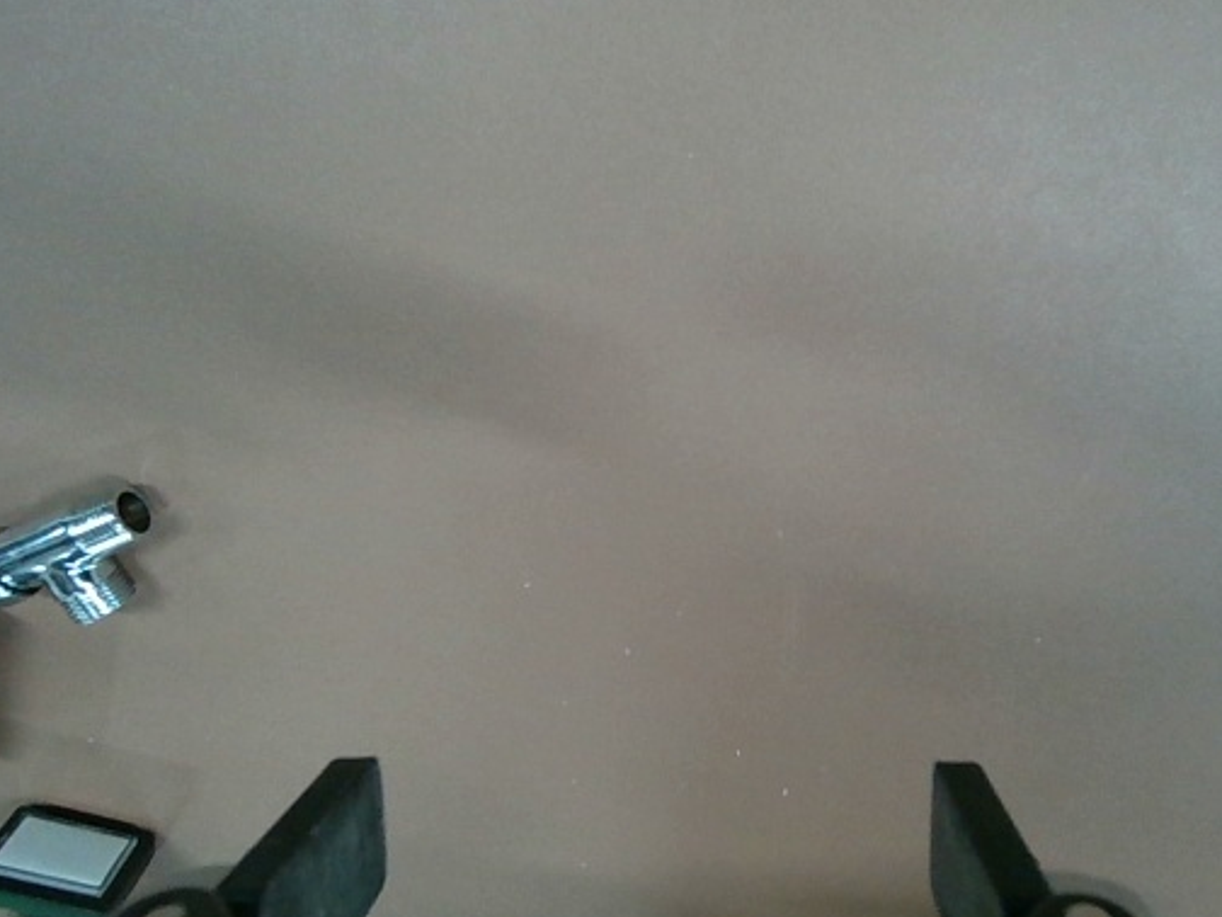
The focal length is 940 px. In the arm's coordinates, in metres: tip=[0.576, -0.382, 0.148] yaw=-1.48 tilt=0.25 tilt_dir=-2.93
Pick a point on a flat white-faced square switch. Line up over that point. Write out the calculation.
Flat white-faced square switch: at (54, 857)
Spot straight below the gripper: (668, 494)
Offset right in the picture: about -0.225 m
Offset up in the picture: about -0.127 m
Picture right, in the arm's axes = (cos(yaw), sin(yaw)) = (cos(-1.48), sin(-1.48)) = (0.091, -0.996)
Picture up, in the arm's axes = (-sin(yaw), cos(yaw)) = (0.996, 0.091)
Move = offset right * picture right + offset up * picture up = -0.225 * (0.091, -0.996) + (-0.127) * (0.996, 0.091) = (-0.147, 0.213) m
Goal = tip + move = (0.576, -0.382) + (-0.147, 0.213) = (0.429, -0.169) m
Distance to move = sqrt((-0.147)^2 + 0.213^2) = 0.259 m
Lined up before the move (within 0.02 m)? 0.259 >= 0.02, so no
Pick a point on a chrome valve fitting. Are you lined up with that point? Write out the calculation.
Chrome valve fitting: at (66, 556)
Spot straight below the gripper: (668, 494)
Offset right in the picture: about -0.191 m
Offset up in the picture: about -0.009 m
Picture right, in the arm's axes = (cos(yaw), sin(yaw)) = (cos(-1.48), sin(-1.48)) = (0.091, -0.996)
Picture up, in the arm's axes = (-sin(yaw), cos(yaw)) = (0.996, 0.091)
Move = offset right * picture right + offset up * picture up = -0.191 * (0.091, -0.996) + (-0.009) * (0.996, 0.091) = (-0.026, 0.189) m
Goal = tip + move = (0.576, -0.382) + (-0.026, 0.189) = (0.550, -0.193) m
Distance to move = sqrt((-0.026)^2 + 0.189^2) = 0.191 m
Lined up (within 0.02 m)? 0.191 >= 0.02, so no
